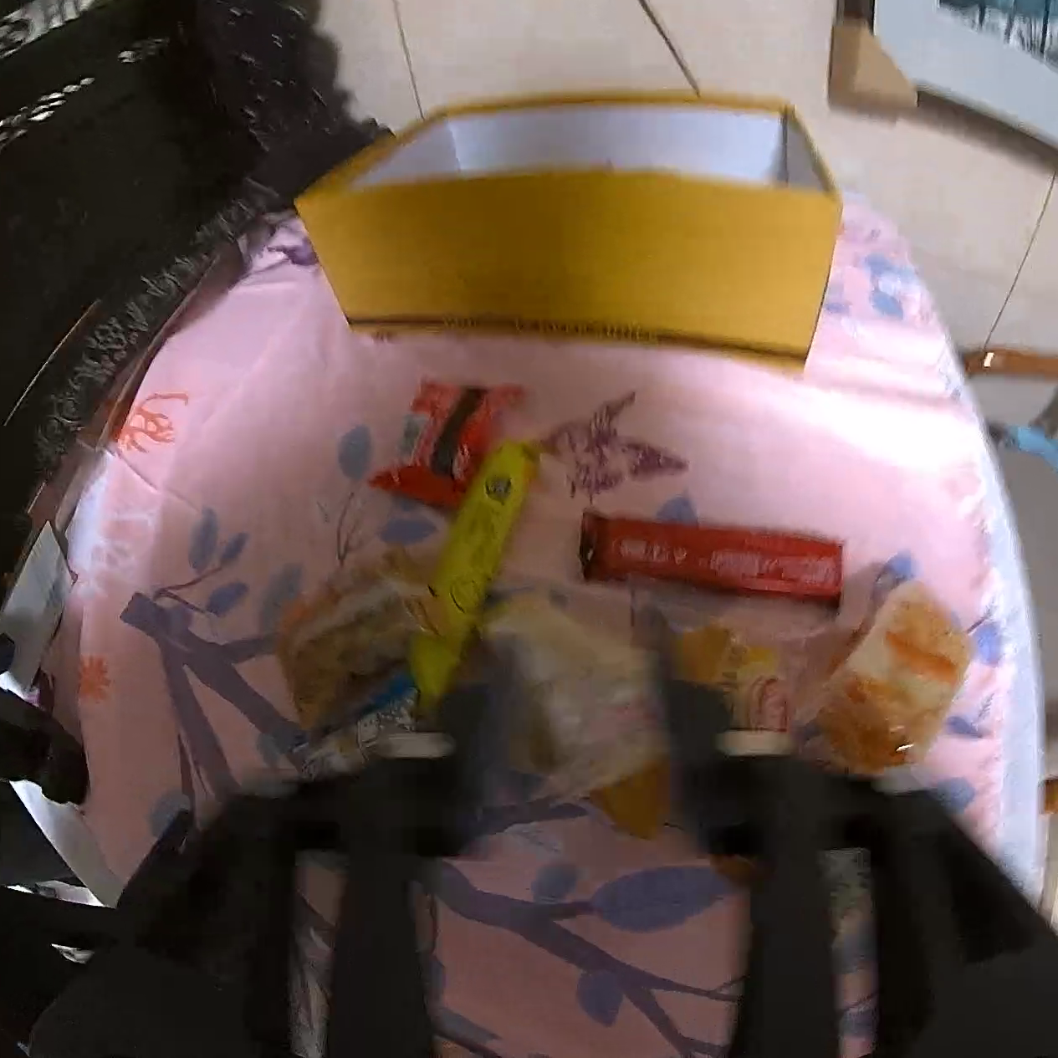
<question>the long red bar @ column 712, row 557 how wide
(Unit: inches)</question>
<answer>~1.2 inches</answer>
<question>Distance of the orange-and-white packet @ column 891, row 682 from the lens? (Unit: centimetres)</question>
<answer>~14.7 centimetres</answer>
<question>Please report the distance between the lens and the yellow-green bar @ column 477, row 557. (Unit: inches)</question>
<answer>~8.7 inches</answer>
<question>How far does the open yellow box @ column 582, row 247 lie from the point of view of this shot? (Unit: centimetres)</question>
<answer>~25.1 centimetres</answer>
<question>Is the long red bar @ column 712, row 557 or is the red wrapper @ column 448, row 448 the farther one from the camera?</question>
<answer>the red wrapper</answer>
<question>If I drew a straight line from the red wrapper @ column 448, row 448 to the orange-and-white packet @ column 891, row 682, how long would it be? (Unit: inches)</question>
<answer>~8.8 inches</answer>
